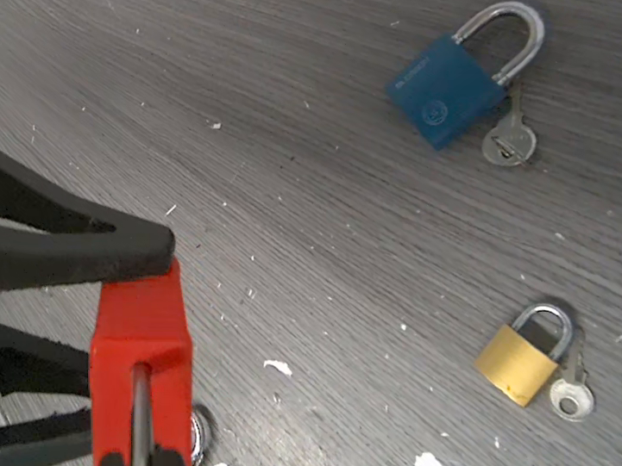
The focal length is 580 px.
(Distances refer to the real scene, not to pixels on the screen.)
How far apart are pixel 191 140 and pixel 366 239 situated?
0.13 meters

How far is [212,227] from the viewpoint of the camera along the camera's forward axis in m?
0.34

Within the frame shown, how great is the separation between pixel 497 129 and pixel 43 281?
0.671 ft

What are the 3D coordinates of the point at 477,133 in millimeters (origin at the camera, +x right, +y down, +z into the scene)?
(67, -42, 277)

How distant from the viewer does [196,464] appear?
1.035 ft

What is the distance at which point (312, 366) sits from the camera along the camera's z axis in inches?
11.78

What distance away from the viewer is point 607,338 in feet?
0.81

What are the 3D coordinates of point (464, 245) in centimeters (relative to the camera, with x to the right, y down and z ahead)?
(5.9, 0.3, 27.4)

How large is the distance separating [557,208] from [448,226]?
4.0 centimetres

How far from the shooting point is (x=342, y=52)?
0.31 meters

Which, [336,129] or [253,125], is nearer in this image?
[336,129]

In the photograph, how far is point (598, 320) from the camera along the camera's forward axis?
249 mm

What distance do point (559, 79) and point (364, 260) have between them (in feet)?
0.35

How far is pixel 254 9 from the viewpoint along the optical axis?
1.140 ft

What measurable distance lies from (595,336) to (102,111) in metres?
0.32

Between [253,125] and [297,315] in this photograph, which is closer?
[297,315]

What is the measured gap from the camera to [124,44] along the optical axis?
406 mm

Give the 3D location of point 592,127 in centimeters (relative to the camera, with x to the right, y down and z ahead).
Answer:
(10.1, -4.0, 25.7)

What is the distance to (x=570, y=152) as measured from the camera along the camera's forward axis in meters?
0.26

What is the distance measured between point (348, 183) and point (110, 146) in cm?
19.0
